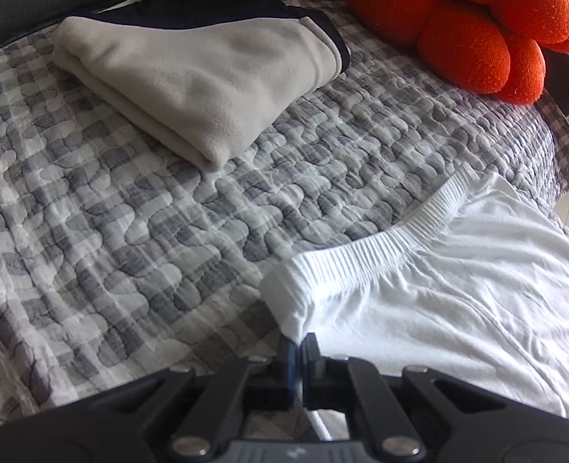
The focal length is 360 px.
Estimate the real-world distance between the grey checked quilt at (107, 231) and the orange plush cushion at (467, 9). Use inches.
Around 17.9 inches, point to point.
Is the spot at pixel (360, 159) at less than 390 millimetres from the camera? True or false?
true
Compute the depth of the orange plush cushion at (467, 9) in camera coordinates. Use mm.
Maybe 342 millimetres.
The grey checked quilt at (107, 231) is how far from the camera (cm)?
Depth: 18.8 centimetres.
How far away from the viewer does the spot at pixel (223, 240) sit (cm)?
20.6 centimetres from the camera.
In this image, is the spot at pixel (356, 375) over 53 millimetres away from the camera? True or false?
true
